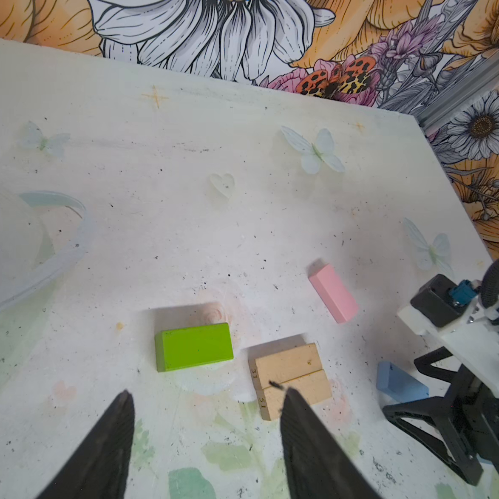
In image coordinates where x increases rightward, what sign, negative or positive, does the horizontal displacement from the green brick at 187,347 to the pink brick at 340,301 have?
positive
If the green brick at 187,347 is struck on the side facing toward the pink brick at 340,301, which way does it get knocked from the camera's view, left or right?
left
